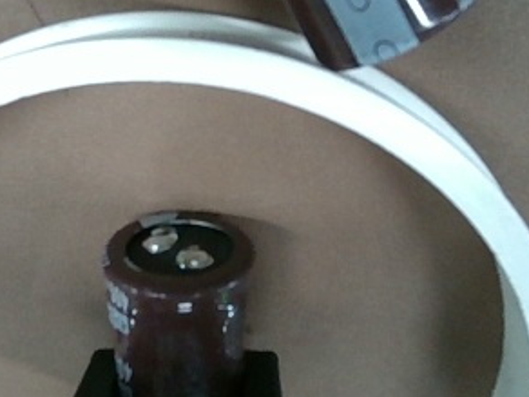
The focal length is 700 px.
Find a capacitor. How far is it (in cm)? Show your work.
Location: (174, 265)
Edge pixels: (118, 368), (241, 368)
Size in pixels = 241 - 118 = 123 px
Actual size ≈ 2.4 cm
Distance from the camera = focal length * actual size / size in pixels = 700 * 2.4 / 123 = 13.7 cm
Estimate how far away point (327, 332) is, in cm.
16.2
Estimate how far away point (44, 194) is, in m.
0.151
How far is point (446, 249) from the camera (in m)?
0.151
